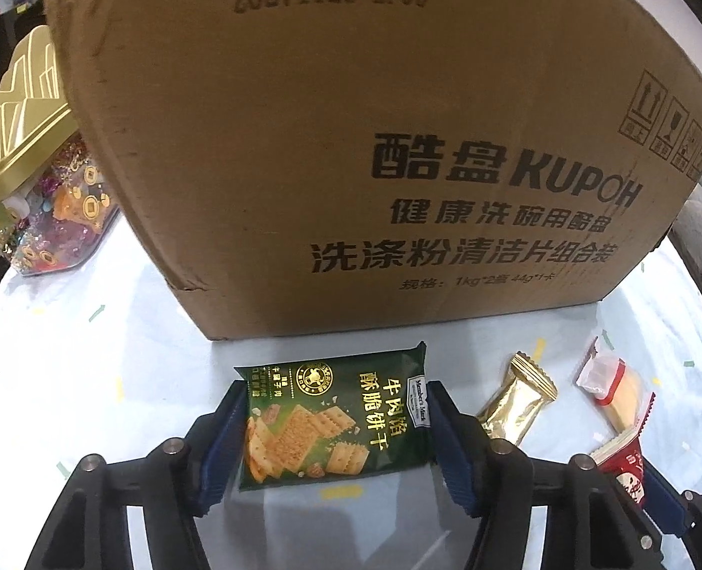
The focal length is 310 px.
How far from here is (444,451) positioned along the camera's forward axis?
84mm

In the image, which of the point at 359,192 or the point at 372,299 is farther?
the point at 372,299

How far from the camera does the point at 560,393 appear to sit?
120 mm

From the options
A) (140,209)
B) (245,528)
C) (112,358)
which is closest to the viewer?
(140,209)

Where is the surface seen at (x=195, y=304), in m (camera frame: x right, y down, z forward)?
(-0.056, 0.006, 0.101)

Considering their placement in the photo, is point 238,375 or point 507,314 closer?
point 238,375

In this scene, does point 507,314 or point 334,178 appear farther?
point 507,314

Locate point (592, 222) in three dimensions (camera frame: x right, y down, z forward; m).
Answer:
(0.089, -0.025, 0.086)

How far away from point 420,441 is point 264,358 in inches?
2.92

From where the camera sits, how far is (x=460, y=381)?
0.124m

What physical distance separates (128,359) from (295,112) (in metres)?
0.142

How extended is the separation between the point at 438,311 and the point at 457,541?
9.8 cm

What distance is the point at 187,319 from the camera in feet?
0.453

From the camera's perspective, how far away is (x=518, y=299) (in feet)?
0.417

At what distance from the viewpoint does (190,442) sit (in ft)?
0.231

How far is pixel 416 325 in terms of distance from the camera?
13.9 centimetres

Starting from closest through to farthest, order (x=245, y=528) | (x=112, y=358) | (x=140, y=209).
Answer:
(x=140, y=209)
(x=245, y=528)
(x=112, y=358)

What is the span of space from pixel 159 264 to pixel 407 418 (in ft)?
0.328

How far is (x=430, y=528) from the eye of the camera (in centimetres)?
8.8

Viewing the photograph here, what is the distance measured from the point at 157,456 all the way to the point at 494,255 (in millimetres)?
122

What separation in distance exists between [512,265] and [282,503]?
0.410 feet

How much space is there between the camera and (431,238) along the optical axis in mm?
88

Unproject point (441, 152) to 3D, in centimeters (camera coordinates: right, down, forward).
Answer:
(2.1, -3.0, 6.4)
